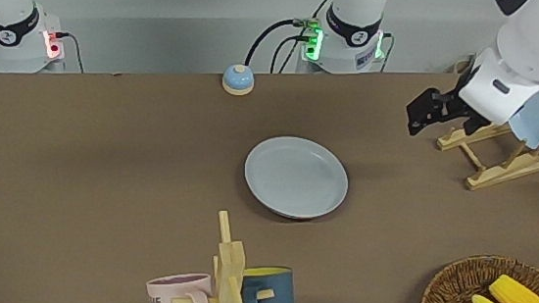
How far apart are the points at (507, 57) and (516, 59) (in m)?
0.011
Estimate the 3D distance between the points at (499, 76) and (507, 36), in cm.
4.7
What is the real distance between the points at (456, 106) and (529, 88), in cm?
11.7
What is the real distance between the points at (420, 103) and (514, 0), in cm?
19.3
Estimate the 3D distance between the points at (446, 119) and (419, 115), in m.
0.041
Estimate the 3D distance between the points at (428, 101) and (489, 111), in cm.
11.5
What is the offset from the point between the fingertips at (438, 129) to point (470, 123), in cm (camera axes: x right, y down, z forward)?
4.5, -1.0, -1.1
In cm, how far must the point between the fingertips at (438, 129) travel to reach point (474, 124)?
5.1
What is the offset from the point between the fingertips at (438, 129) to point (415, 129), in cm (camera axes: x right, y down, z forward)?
-4.6, 0.2, -2.6
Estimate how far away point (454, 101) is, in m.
0.825
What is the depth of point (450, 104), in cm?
83.1
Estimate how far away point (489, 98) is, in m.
0.723
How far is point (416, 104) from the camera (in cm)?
85.6
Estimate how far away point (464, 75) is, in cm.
80.9
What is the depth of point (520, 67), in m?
0.707
